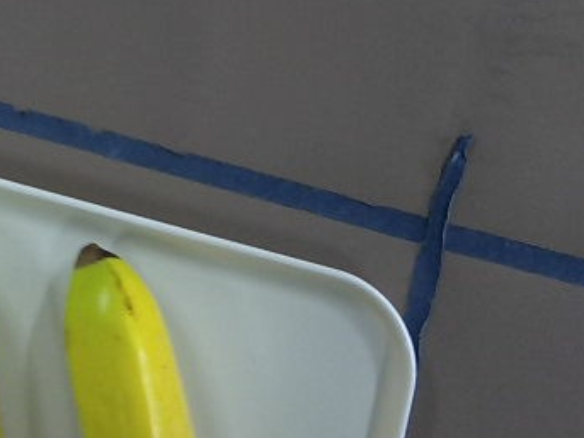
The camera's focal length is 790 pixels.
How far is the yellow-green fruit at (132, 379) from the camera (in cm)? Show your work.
Real span ≈ 3.4 cm
Edge pixels: (73, 392), (177, 370)
Apparent span = √((177 − 73)² + (392 − 370)²) = 106 px
Distance from the camera = focal length × real span / apparent span = 790 × 3.4 / 106 = 25.3 cm
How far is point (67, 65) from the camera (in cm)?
31.2
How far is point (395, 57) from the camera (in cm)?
30.2
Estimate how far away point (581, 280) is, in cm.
28.8
